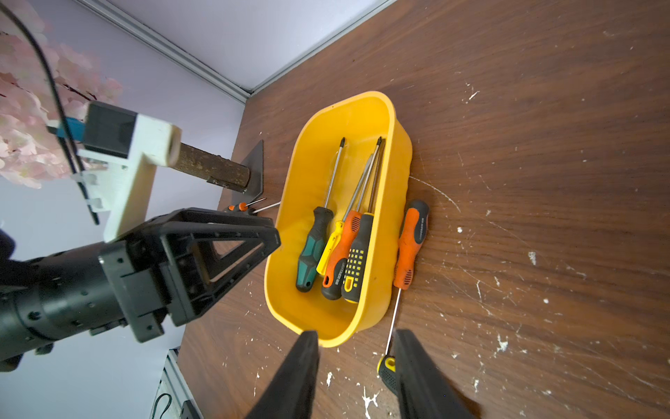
<question>If a tool must reach the teal screwdriver at (x=310, y=255) from the side facing the orange-and-black screwdriver at (x=415, y=224), is that left or right, from the camera's view?
[A] right
[B] left</question>
<answer>A</answer>
<question>If the gripper's shell got scuffed by the orange-and-black screwdriver at (x=415, y=224), which side, right or left in the camera's view, would the scuff most likely be on?
[A] right
[B] left</question>
<answer>A</answer>
<question>To tap the teal screwdriver at (x=310, y=255) on the edge farthest from the gripper, which edge should the gripper aim for, left or right as seen by the camera?
[A] left
[B] right</question>
<answer>A</answer>
